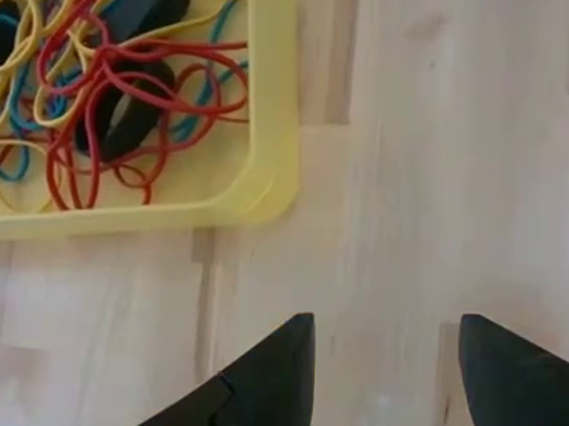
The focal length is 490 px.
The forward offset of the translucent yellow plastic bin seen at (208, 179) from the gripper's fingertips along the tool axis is 12.5 cm.
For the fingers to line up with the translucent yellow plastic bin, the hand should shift 7.3 cm to the left.
